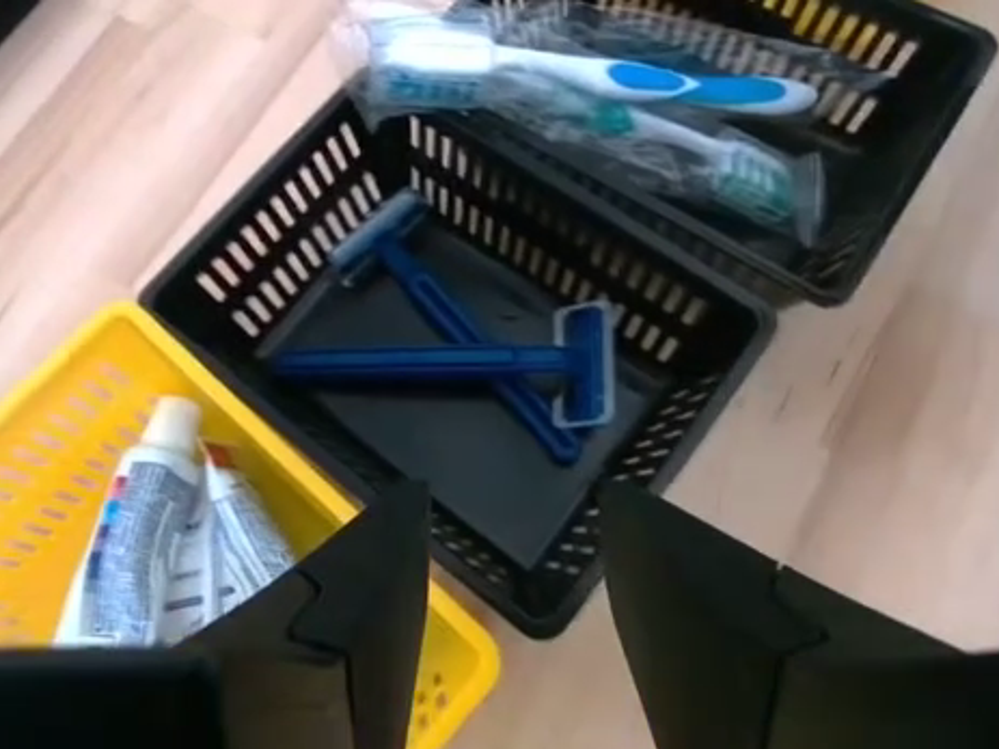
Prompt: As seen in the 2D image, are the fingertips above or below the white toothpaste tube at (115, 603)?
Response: The fingertips appear above the white toothpaste tube at (115, 603) in the 2D image.

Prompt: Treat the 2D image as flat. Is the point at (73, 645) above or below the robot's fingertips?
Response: In the 2D image, the point at (73, 645) is below the robot's fingertips.

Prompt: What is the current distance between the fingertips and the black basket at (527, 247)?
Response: Distance from the fingertips to the black basket at (527, 247): 15.2 cm.

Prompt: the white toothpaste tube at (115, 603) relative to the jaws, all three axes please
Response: In the end effector's own frame, reaching the white toothpaste tube at (115, 603) takes a move of 10.8 cm left, 6.9 cm down and 7.0 cm forward.

